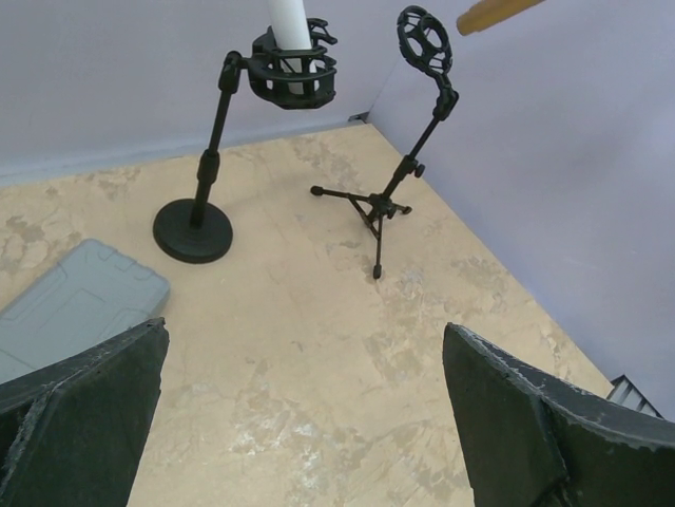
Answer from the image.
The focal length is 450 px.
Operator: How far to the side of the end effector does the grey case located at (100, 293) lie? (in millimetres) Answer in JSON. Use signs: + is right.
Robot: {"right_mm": -241}
